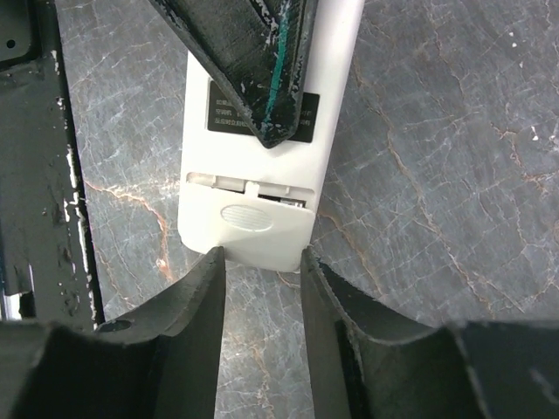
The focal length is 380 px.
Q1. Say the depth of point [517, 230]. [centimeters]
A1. 22.9 centimeters

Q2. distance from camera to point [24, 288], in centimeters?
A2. 23.8 centimeters

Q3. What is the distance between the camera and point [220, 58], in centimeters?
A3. 11.2 centimeters

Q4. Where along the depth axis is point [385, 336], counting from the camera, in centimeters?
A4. 6.6 centimeters

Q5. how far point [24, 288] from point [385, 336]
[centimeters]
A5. 25.4 centimeters

